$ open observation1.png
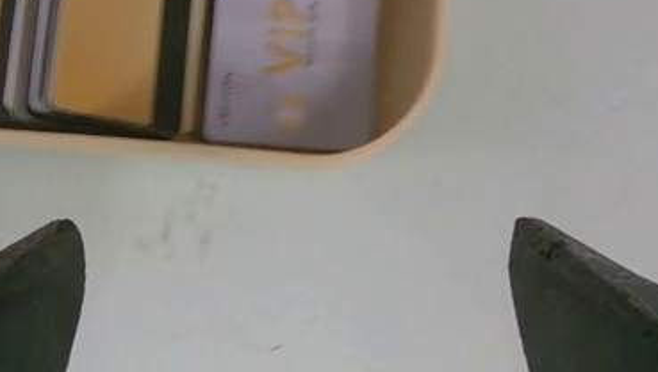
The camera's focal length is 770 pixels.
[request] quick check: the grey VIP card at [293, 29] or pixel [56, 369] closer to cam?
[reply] pixel [56, 369]
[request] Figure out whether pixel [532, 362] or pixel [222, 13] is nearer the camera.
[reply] pixel [532, 362]
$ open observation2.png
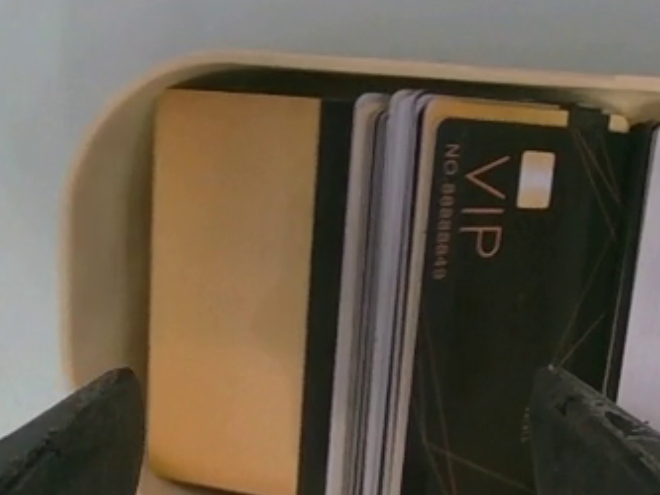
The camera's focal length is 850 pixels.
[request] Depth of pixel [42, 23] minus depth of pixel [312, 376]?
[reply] approx. 5.0cm
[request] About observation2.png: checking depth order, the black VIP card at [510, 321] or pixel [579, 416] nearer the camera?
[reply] pixel [579, 416]
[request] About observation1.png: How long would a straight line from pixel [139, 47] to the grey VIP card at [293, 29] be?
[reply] approx. 5.1cm
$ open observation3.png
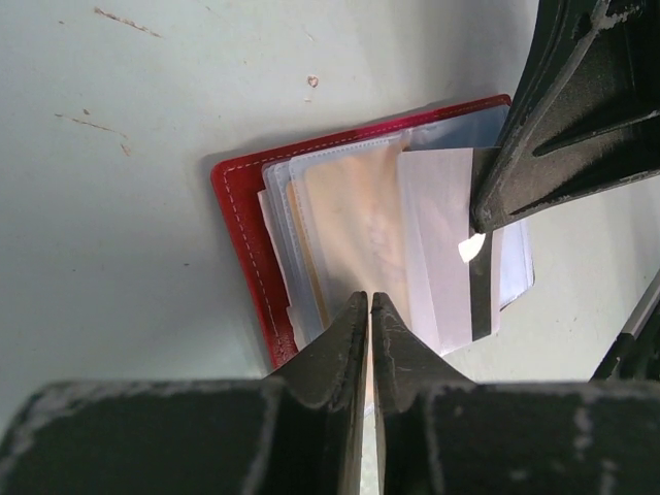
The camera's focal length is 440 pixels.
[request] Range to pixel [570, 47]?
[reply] approx. 14.9cm
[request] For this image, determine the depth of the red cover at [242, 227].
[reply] approx. 13.8cm
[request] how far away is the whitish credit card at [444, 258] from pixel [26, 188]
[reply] approx. 13.7cm
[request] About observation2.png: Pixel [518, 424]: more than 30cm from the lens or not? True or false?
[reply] false
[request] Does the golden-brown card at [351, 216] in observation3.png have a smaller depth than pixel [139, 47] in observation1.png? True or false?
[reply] true
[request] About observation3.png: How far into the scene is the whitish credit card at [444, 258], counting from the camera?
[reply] approx. 17.7cm
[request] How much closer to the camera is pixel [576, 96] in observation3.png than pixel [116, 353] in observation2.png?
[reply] 3.1cm
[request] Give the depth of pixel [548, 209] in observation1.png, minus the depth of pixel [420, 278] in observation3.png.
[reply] 9.6cm
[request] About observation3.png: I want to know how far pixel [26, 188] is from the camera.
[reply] approx. 11.1cm
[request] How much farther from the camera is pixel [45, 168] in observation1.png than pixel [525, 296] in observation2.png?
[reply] 9.3cm
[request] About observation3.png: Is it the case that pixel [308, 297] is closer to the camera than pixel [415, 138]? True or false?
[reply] true
